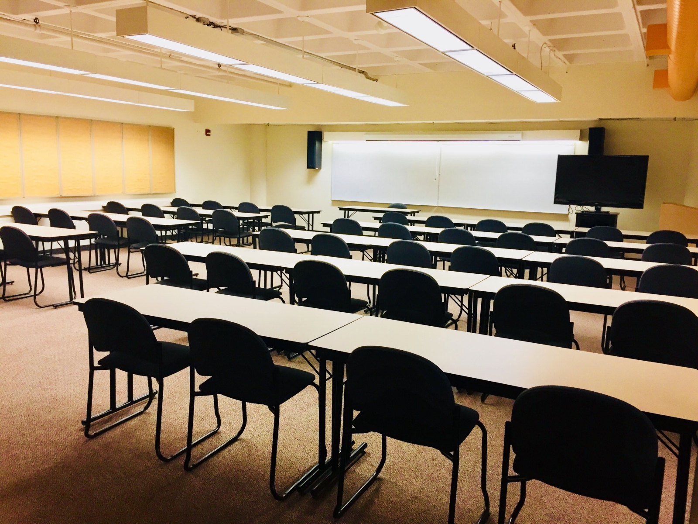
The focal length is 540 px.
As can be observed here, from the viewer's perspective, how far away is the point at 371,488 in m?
2.68

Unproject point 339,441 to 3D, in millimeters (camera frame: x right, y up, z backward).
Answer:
(-49, -894, -2703)

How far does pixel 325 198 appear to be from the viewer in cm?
1280

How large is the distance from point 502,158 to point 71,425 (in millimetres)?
9311

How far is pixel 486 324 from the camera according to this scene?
4.21m

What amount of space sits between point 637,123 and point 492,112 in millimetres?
2593

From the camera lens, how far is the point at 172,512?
2461mm

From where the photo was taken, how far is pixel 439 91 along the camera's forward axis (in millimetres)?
9664

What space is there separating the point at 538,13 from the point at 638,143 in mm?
5070

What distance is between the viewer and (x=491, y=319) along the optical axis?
3.70 meters

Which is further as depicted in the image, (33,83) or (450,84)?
(450,84)

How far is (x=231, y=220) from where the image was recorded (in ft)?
29.7

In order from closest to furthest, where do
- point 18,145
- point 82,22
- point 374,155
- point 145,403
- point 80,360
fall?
point 145,403 < point 80,360 < point 82,22 < point 18,145 < point 374,155

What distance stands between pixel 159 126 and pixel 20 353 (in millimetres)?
7682

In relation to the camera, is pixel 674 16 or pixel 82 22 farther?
pixel 82 22

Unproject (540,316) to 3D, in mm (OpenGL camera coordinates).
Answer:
(1190, -337, -3369)

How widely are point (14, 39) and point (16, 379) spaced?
12.1ft

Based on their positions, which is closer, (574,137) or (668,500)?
(668,500)

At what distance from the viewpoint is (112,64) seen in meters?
7.23

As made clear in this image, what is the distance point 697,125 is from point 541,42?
149 inches

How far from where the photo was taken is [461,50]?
432 centimetres

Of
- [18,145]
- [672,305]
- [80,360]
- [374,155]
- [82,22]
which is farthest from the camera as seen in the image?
[374,155]

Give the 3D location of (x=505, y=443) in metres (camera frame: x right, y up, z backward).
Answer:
(0.60, -0.69, -2.08)
